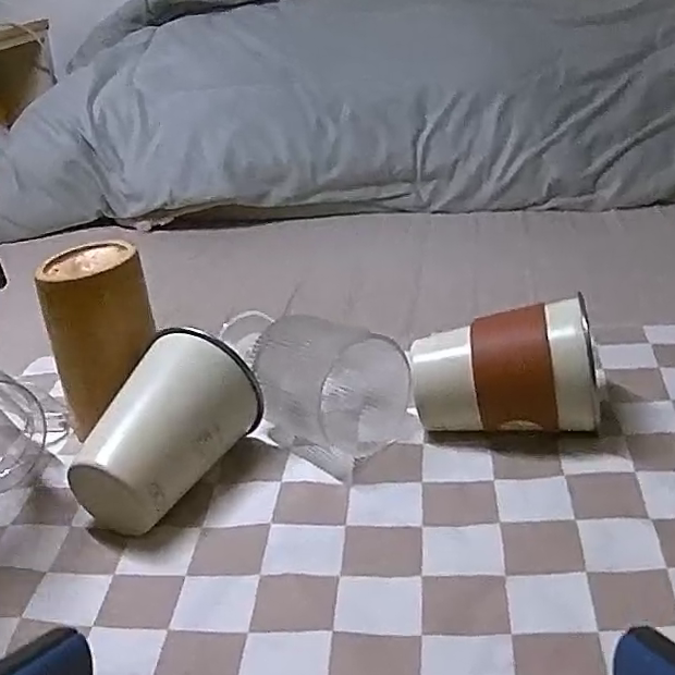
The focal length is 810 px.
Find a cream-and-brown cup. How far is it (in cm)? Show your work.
Location: (506, 370)
Endpoints: (410, 394), (598, 363)
Apparent size = √((598 - 410)² + (394 - 363)²) = 191 px
Physical size ≈ 10.8 cm
Distance from the camera = focal length · physical size / apparent size = 810 · 10.8 / 191 = 45.8 cm
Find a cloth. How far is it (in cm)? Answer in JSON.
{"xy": [452, 604], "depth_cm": 36.5}
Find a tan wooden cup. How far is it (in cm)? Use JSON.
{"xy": [98, 321], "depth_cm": 46.7}
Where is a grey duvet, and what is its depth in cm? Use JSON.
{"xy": [561, 93], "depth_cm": 105.5}
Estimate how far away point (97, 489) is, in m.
0.411
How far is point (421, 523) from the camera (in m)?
0.415
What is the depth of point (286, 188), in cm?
107.6
